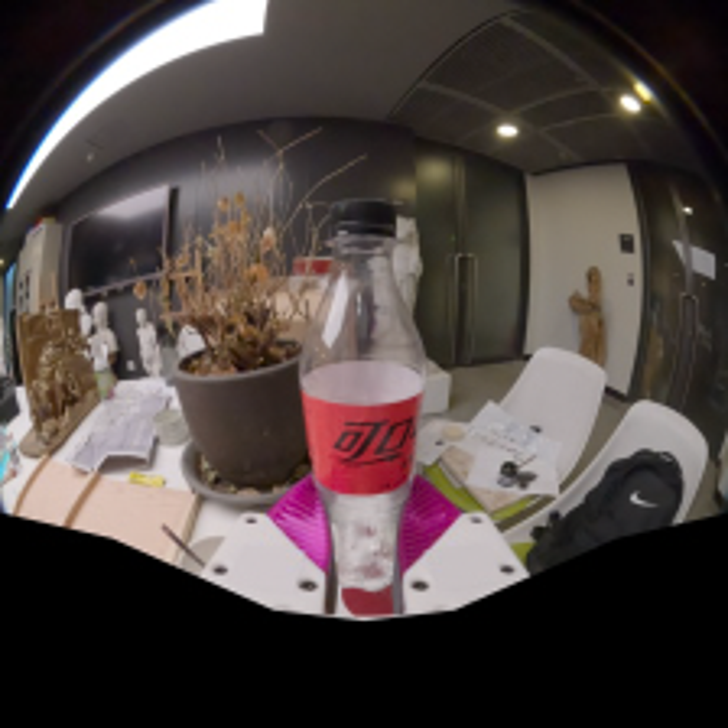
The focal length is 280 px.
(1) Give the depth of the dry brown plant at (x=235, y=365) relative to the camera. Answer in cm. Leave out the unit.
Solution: 36.7
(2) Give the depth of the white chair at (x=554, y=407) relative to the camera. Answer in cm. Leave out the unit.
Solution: 87.9
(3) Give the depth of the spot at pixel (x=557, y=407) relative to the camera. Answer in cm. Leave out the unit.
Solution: 86.2
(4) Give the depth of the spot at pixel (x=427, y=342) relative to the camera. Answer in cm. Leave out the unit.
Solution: 312.0
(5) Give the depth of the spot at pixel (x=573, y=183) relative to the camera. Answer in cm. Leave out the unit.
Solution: 210.3
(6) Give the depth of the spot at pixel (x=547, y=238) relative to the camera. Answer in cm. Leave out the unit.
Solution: 284.2
